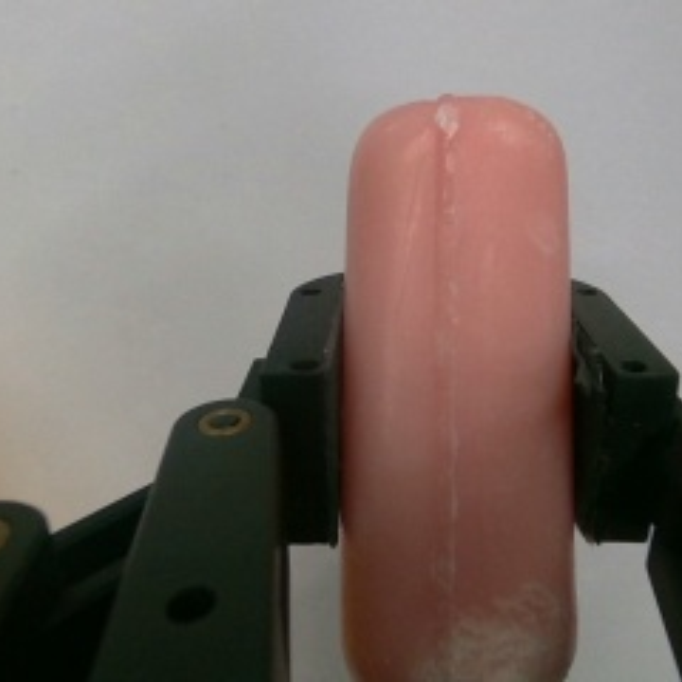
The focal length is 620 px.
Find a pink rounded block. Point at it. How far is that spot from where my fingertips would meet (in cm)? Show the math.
Where the fingertips would meet: pixel (458, 352), depth ≈ 11.2 cm
Pink rounded block: pixel (456, 484), depth ≈ 8.1 cm
Forward = object depth - fingertip depth = 8.1 - 11.2 = -3.1 cm
Right of the fingertips ≈ -0.3 cm
Down from the fingertips ≈ 1.7 cm
Total distance = sqrt(forward^2 + right^2 + down^2) = sqrt((-3.1)^2 + (-0.3)^2 + 1.7^2) = 3.5 cm
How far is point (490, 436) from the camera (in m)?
0.08
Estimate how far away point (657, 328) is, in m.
0.20
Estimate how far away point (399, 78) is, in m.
0.21
